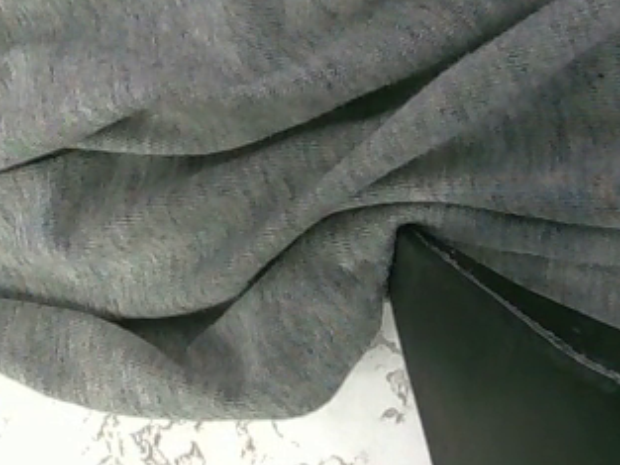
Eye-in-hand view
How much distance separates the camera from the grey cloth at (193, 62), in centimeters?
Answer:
14.2 cm
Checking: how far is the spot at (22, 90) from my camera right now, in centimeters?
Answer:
15.7 cm
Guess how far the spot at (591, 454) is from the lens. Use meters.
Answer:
0.085 m
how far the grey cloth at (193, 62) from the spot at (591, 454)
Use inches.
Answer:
3.6 in
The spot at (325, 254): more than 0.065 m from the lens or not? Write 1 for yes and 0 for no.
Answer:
1
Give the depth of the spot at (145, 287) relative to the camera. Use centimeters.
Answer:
16.4 cm
